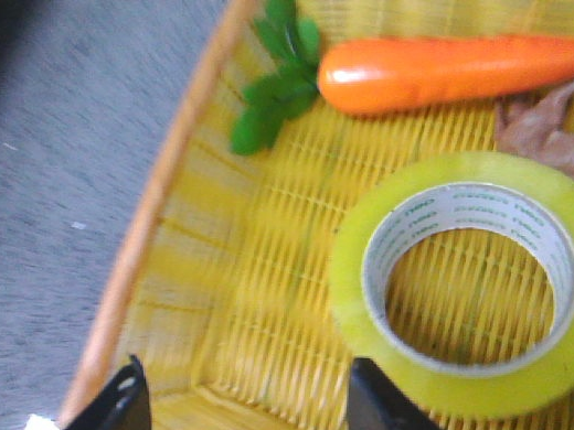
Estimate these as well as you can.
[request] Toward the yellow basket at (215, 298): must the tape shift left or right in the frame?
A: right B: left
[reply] B
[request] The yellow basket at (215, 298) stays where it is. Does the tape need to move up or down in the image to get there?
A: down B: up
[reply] A
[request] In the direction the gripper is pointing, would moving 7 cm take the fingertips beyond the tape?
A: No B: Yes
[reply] A
